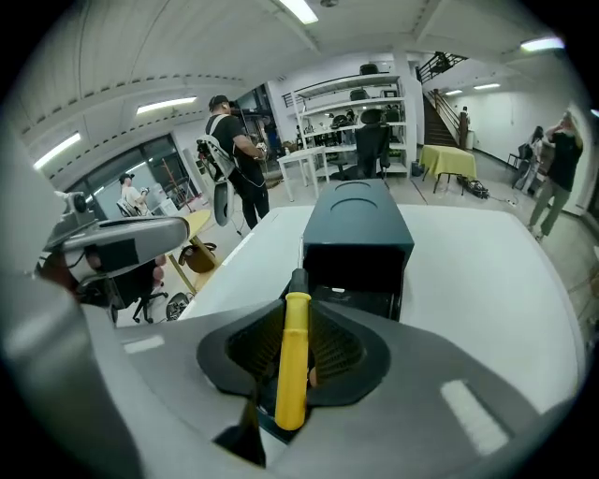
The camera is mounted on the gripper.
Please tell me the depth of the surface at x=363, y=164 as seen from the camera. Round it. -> About 136 cm from the camera.
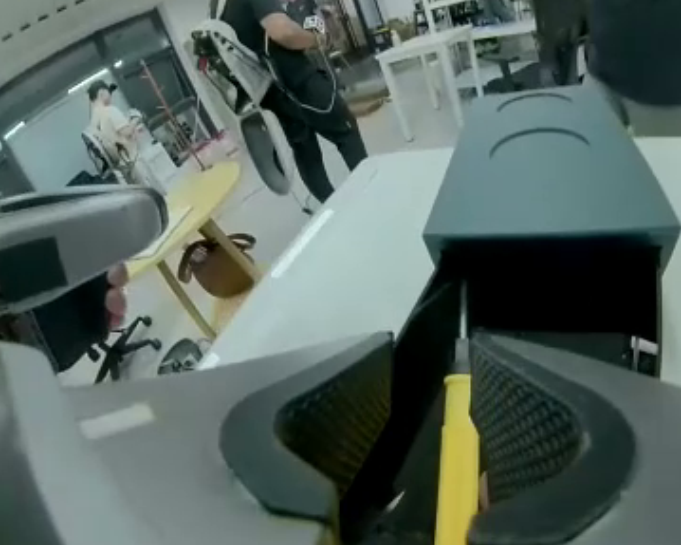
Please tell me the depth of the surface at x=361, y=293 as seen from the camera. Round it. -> About 27 cm from the camera.
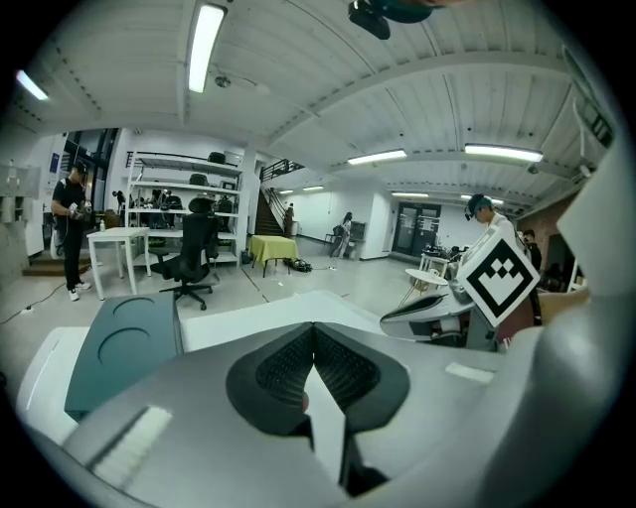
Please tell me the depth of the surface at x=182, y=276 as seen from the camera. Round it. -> About 116 cm from the camera.
